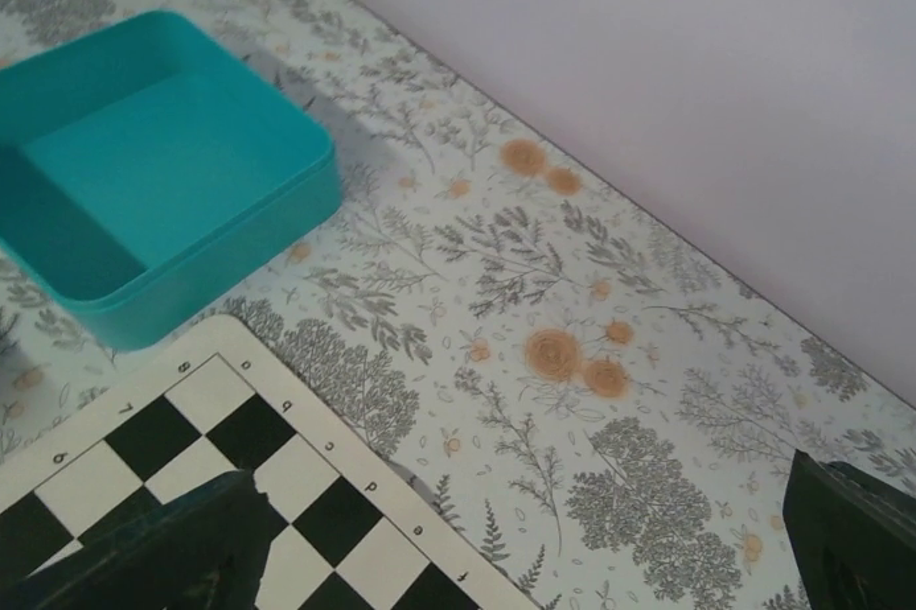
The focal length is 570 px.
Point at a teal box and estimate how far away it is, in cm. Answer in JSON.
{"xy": [152, 168], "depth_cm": 40.3}
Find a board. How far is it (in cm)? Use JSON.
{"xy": [210, 412], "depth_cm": 33.5}
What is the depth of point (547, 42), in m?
0.441
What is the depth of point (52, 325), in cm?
34.1
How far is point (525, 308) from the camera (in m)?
0.411
